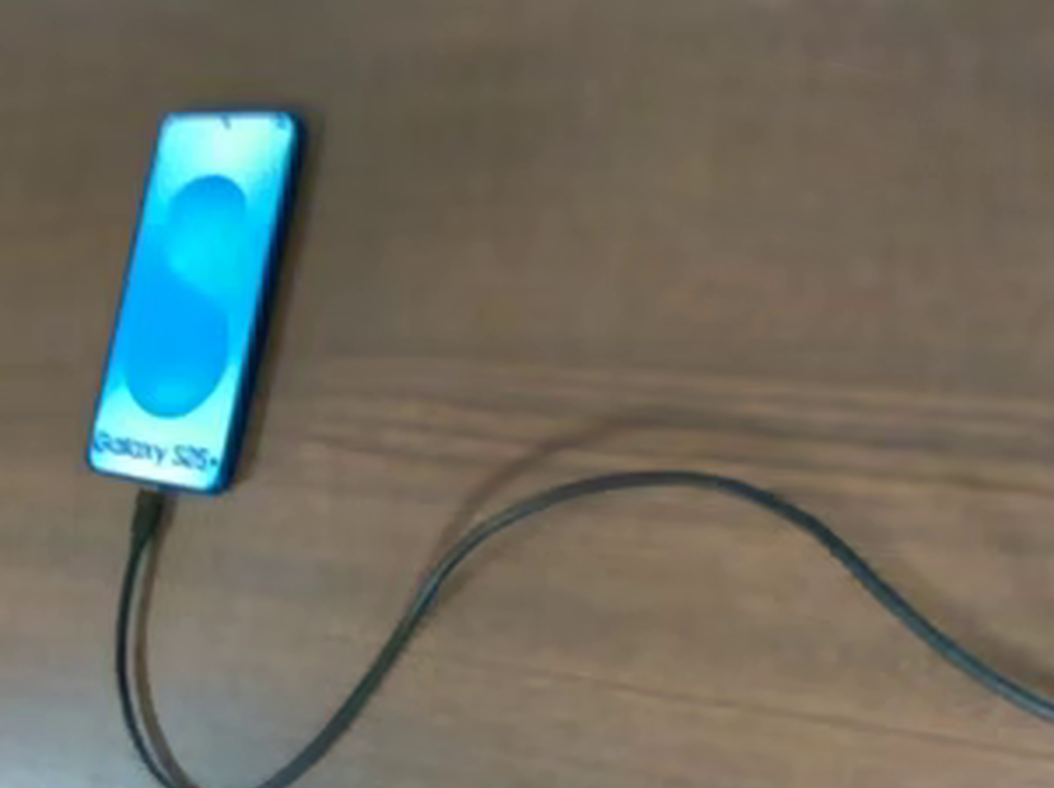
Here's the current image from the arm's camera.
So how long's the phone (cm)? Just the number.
15.8
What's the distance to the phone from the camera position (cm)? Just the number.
47.6
